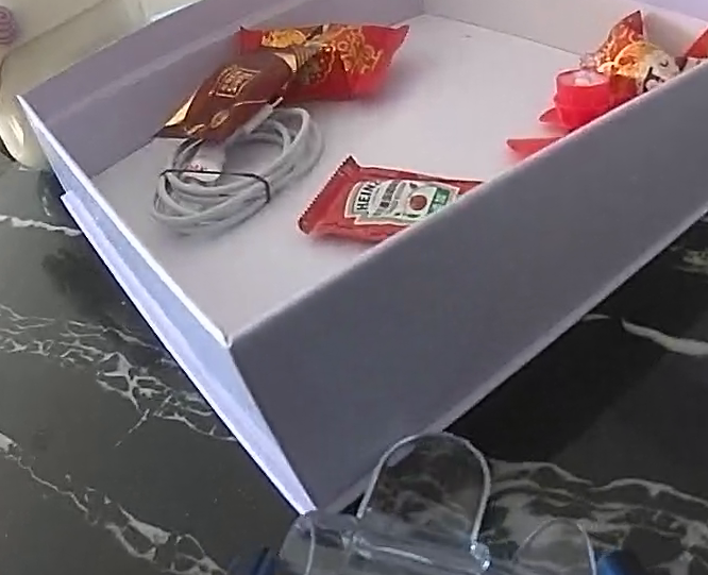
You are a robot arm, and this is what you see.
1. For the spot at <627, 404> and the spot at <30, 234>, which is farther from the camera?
The spot at <30, 234>.
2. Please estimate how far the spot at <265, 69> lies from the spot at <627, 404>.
Around 193 millimeters.
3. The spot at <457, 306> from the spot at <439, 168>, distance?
Around 106 millimeters.
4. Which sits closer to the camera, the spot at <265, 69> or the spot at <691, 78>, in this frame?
The spot at <691, 78>.
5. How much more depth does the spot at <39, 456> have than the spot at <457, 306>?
Around 43 millimeters.
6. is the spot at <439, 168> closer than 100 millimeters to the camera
No.
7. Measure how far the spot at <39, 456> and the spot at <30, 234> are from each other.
Around 137 millimeters.
